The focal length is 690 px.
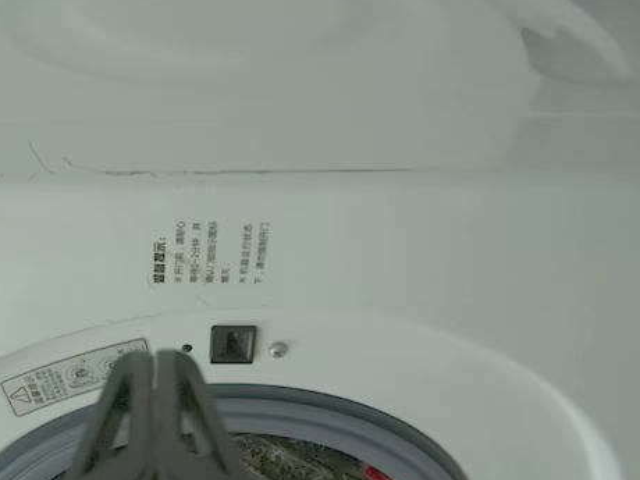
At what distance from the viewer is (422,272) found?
0.996 ft

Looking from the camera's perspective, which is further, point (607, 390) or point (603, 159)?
point (607, 390)

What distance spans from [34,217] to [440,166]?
157 millimetres

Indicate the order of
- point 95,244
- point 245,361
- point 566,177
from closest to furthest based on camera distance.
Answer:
point 95,244 < point 566,177 < point 245,361

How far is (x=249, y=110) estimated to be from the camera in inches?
12.58

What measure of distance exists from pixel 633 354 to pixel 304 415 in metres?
0.15

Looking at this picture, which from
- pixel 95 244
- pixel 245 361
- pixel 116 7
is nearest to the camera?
pixel 95 244

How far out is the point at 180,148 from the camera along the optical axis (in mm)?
279

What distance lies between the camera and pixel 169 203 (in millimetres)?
263

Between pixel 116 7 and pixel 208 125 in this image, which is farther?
pixel 116 7

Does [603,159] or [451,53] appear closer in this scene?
[603,159]

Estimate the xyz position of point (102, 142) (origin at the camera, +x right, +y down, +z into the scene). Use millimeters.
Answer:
(-88, -41, 277)

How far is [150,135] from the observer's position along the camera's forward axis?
28.6 centimetres

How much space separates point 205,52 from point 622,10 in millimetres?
304

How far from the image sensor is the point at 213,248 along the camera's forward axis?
0.909 feet

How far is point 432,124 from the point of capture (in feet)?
1.05

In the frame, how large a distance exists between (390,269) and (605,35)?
259mm

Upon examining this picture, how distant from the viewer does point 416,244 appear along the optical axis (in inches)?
11.67

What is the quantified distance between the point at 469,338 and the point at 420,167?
0.290ft

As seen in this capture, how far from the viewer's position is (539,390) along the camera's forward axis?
37.3 centimetres

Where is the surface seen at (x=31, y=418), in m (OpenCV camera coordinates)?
(-0.149, 0.092, 0.332)

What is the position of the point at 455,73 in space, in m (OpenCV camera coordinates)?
(0.065, -0.083, 0.387)

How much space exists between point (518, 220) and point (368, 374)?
108 millimetres
